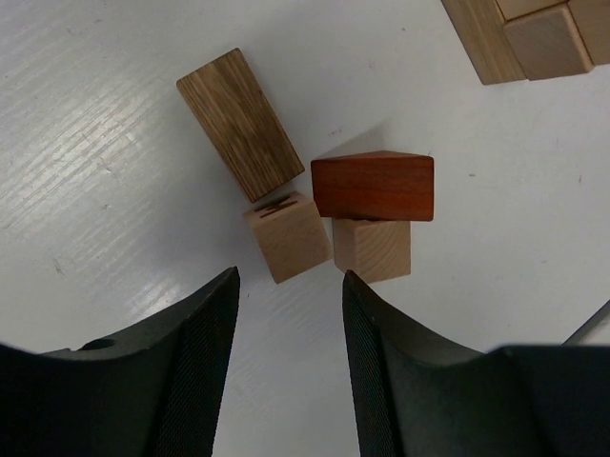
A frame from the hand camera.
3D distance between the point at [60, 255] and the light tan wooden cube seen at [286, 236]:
10 cm
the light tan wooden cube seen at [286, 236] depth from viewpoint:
16 cm
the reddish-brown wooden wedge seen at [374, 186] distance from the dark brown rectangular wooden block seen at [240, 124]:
7 cm
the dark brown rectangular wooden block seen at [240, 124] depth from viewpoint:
16 cm
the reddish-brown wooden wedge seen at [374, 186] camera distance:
18 cm
